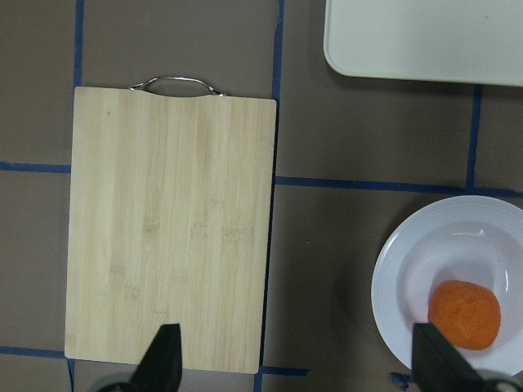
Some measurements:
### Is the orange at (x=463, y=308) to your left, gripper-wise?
no

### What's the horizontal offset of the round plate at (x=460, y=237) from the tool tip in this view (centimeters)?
22.3 centimetres to the right to line up with the round plate at (x=460, y=237).

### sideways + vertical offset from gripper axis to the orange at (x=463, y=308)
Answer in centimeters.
In gripper coordinates, pointing the fingers straight at the orange at (x=463, y=308) calls for a shift of 20.1 centimetres to the right and 8.7 centimetres down.

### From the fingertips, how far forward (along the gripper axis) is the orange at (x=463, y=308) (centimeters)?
23.5 centimetres from the fingertips.

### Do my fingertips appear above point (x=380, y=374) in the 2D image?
Yes.

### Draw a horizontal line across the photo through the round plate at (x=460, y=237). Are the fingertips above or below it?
In the photo, the fingertips are below the round plate at (x=460, y=237).

